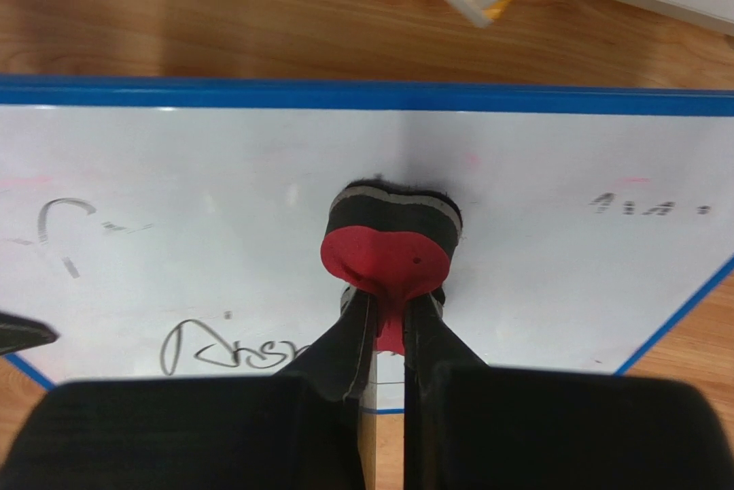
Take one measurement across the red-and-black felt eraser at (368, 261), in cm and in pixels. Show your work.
Real size: about 3.6 cm
Edges: (321, 251), (444, 279)
Size in the image = sqrt((444 - 321)^2 + (279 - 251)^2) = 126 px
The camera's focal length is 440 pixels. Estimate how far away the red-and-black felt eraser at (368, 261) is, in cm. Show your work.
Depth = focal length * real size / size in the image = 440 * 3.6 / 126 = 12.6 cm
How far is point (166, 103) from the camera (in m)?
0.113
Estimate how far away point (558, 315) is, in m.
0.182
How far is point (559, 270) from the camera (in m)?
0.166
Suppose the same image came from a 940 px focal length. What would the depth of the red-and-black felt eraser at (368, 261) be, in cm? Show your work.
Depth = focal length * real size / size in the image = 940 * 3.6 / 126 = 26.9 cm
